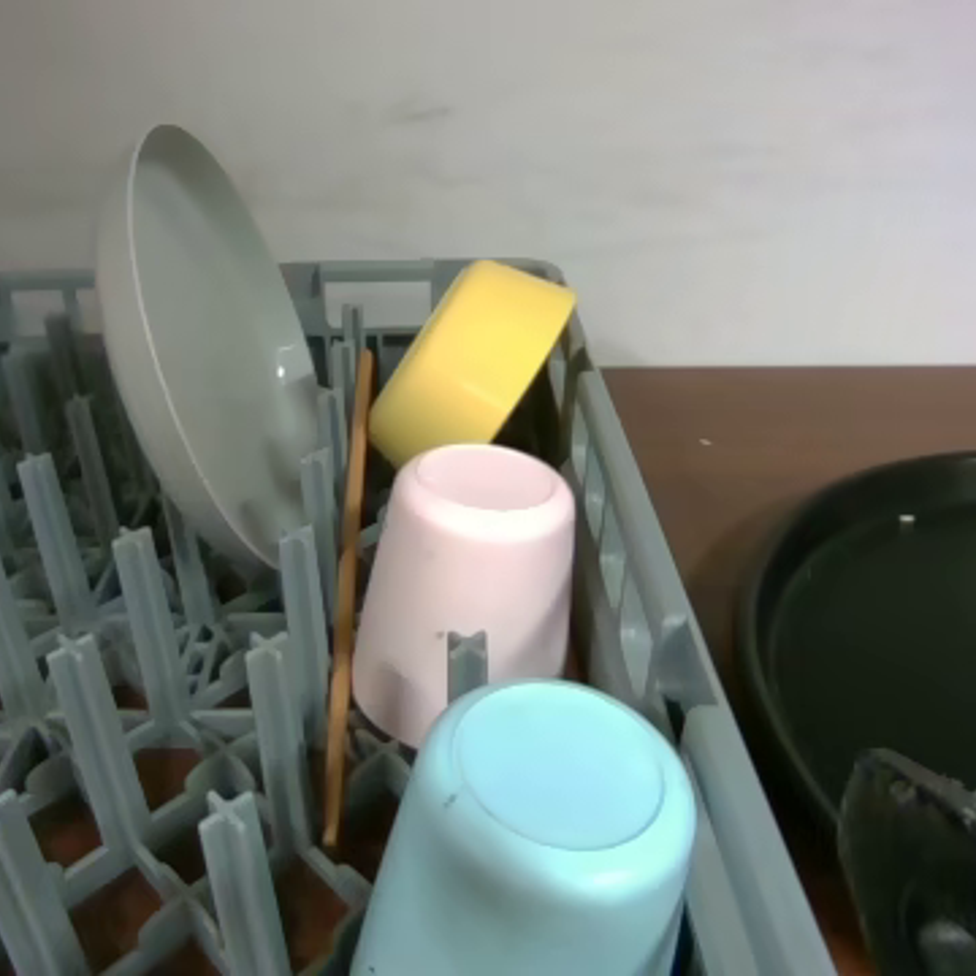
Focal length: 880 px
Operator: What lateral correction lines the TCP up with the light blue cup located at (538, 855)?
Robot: Roughly 2.2cm to the right for the light blue cup located at (538, 855).
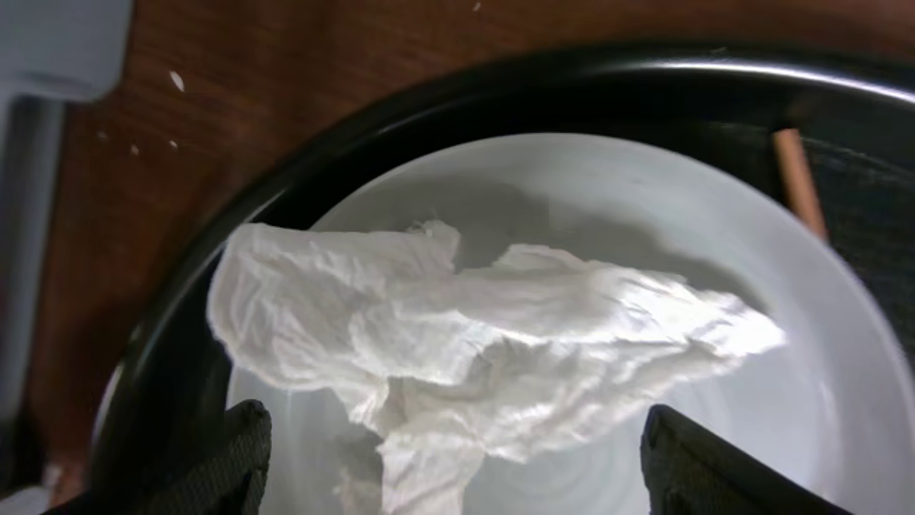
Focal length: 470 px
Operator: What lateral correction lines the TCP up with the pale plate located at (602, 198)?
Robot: Roughly 3.8cm to the right for the pale plate located at (602, 198).
